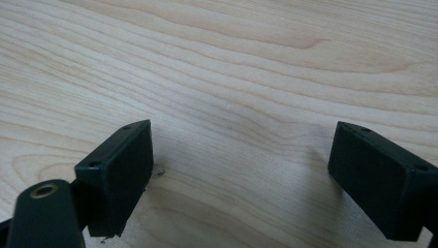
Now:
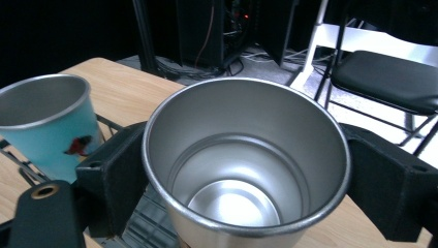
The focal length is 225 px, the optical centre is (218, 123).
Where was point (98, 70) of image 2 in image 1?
out of view
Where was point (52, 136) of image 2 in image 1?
out of view
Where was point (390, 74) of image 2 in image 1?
out of view
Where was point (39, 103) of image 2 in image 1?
out of view
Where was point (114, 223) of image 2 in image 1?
on the gripper
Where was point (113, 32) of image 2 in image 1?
out of view
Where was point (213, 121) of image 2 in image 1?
out of view
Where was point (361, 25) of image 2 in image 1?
out of view
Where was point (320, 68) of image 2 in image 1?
out of view
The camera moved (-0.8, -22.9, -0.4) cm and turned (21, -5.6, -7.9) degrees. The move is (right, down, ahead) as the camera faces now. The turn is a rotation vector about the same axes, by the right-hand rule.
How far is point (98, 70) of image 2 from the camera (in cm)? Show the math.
Same point in image 1: out of view, so can't triangulate
Depth by eye ≈ 57.6 cm
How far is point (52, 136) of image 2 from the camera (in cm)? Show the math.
Same point in image 1: out of view, so can't triangulate
Depth by eye ≈ 19.1 cm
